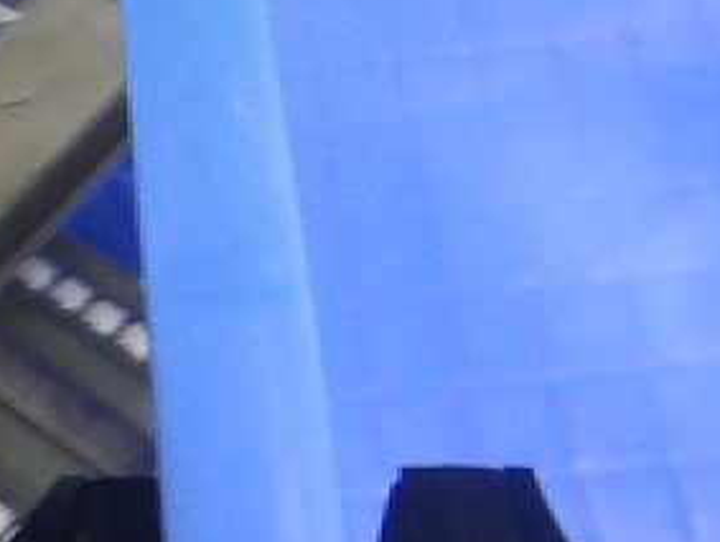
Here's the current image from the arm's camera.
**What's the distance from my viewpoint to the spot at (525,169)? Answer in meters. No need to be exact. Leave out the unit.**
0.30

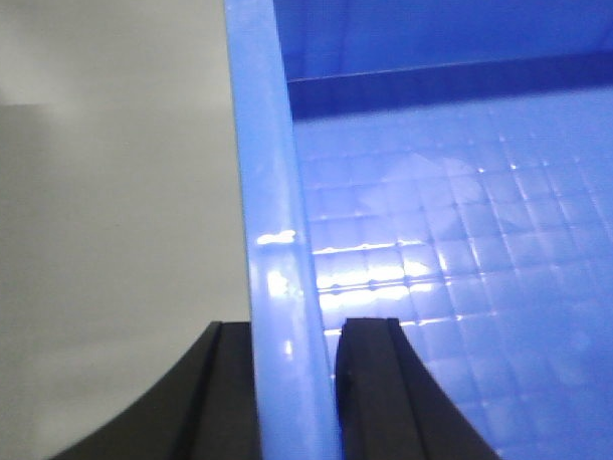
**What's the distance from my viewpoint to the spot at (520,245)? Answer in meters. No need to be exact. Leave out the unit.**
0.29

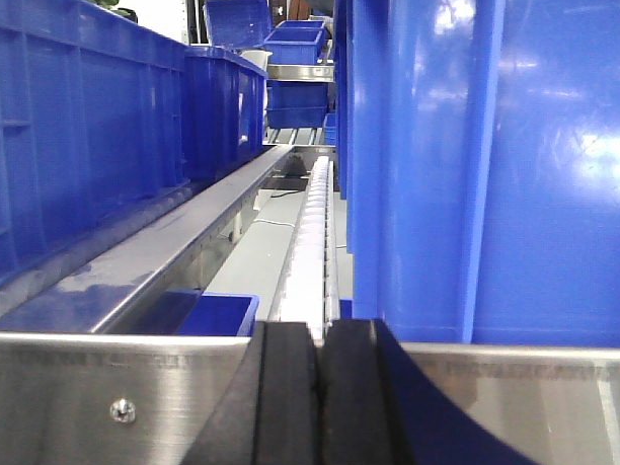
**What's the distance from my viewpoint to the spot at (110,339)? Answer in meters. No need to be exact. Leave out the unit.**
0.19

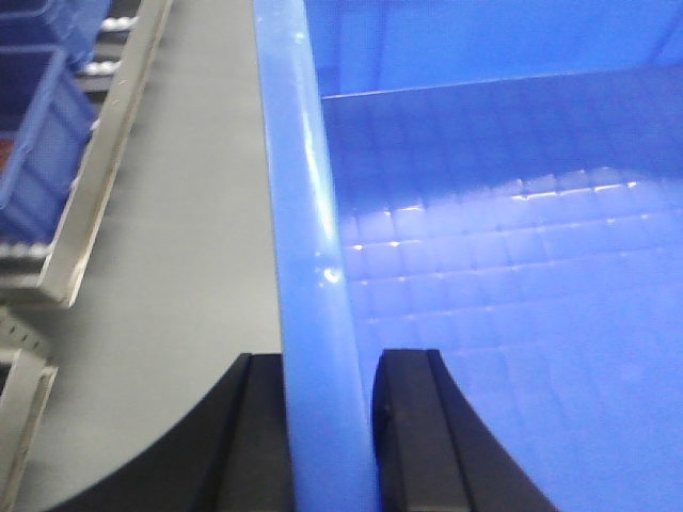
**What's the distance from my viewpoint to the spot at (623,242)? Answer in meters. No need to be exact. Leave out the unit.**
0.37

